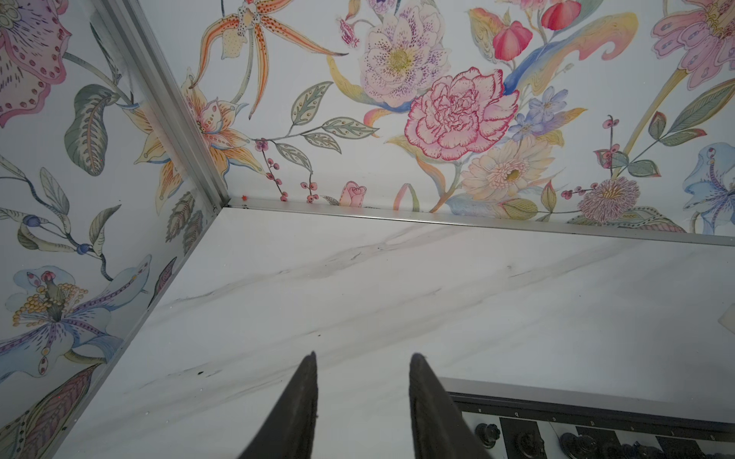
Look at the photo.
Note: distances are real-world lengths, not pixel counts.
Say how far the point at (320, 367) is from the point at (271, 187). Answer: ~0.336 meters
From where the camera sits, does the point at (430, 184) lie nearer than the point at (320, 367)? Answer yes or no. Answer: no
Distance of the point at (534, 194) from the lens? Answer: ~0.460 meters
Give me the depth of the point at (428, 272). Answer: ~0.393 meters
